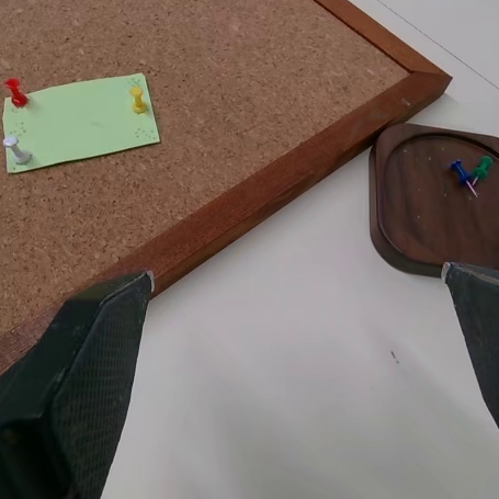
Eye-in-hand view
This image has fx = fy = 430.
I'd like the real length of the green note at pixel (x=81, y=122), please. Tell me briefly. 7.5cm or so.
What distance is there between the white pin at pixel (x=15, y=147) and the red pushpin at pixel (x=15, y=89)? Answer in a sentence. The distance is about 3.9cm.
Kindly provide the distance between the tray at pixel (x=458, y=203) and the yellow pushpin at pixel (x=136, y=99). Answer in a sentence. It's about 17.8cm.
